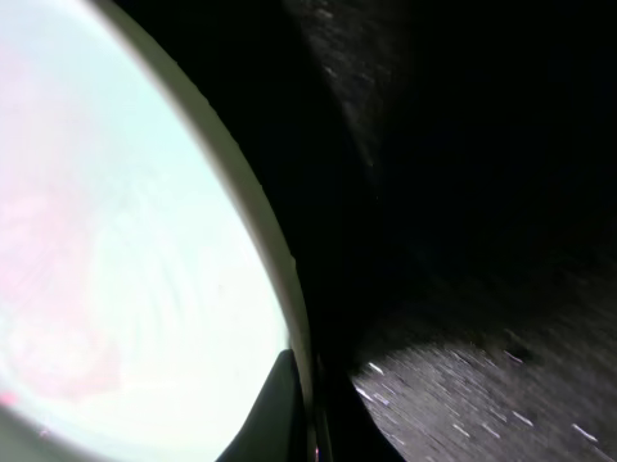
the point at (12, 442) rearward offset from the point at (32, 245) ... 0.044 m
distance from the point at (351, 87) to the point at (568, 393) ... 0.074 m
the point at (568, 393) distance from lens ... 0.085 m
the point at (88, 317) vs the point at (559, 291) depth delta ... 0.043 m
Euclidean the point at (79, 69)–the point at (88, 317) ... 0.072 m
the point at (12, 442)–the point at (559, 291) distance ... 0.197 m
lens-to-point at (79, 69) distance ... 0.085 m
